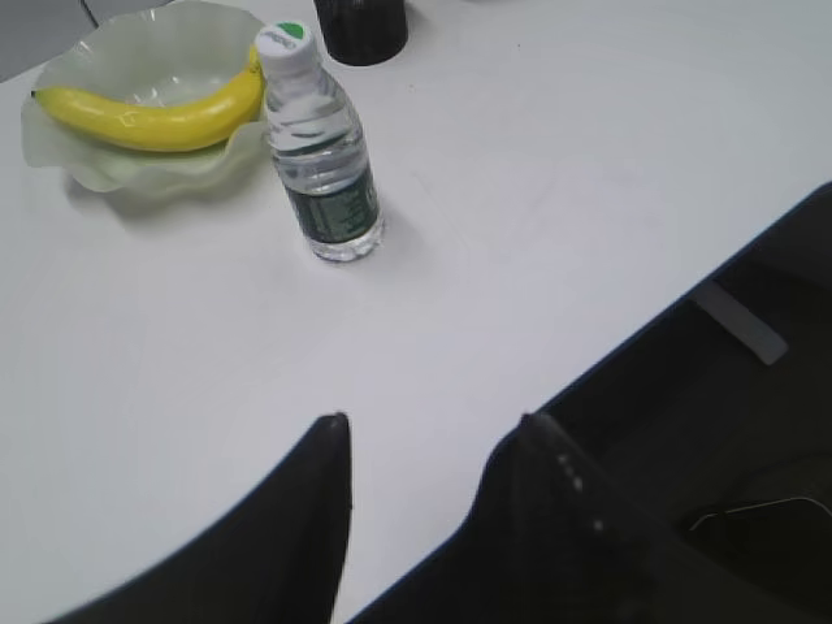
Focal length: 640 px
the bottle near [316, 135] above/below tool axis (wrist cam) ... up: 1 inch
the bottle near [316, 135] lateral side vs the fingertips ... left
the bottle near [316, 135] ahead of fingertips along the gripper's axis ... 11 inches
